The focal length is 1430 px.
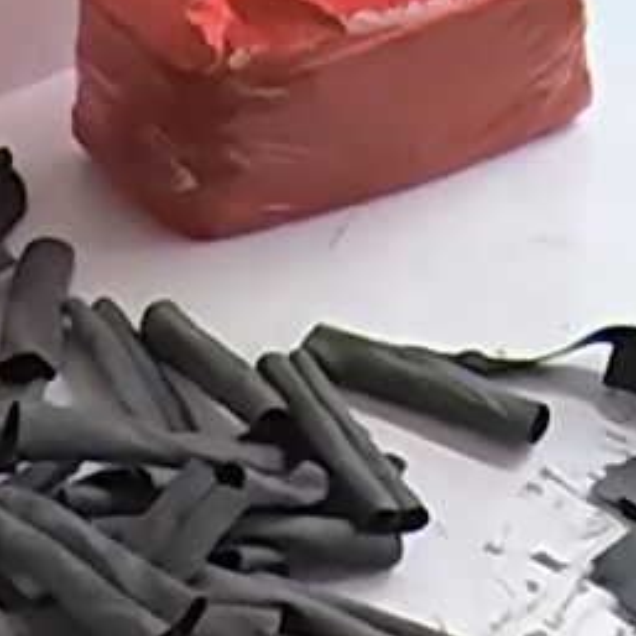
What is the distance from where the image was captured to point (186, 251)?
102.5 cm

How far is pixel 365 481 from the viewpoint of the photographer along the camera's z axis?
0.711 meters

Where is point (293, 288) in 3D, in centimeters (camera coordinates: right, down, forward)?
(-1.8, -2.2, 104.4)

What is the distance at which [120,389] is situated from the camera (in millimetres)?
818

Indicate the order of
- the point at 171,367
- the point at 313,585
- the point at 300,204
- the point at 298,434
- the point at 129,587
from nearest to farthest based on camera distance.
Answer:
1. the point at 129,587
2. the point at 313,585
3. the point at 298,434
4. the point at 171,367
5. the point at 300,204

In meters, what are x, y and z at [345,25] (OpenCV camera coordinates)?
(0.018, -0.187, 0.912)

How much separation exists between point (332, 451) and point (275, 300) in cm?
33.4

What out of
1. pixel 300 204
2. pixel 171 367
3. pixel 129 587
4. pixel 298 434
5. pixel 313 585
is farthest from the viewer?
pixel 300 204

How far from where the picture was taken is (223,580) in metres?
0.624

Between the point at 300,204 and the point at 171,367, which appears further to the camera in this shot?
the point at 300,204

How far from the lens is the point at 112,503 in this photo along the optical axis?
0.672 metres

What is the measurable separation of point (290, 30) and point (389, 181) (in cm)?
14.2

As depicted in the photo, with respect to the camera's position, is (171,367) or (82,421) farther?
(171,367)

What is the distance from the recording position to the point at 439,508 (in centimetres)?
74.2

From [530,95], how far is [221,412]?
43.1 cm

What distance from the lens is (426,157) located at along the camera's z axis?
100.0cm

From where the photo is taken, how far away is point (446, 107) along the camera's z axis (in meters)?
1.008

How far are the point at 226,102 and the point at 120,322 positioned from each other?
15.0 cm

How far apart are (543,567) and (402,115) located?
0.377m

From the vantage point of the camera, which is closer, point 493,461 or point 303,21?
point 493,461

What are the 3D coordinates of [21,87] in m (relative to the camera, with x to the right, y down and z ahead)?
(-0.213, -0.166, 1.047)

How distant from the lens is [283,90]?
904 mm

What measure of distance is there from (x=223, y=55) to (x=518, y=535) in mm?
347
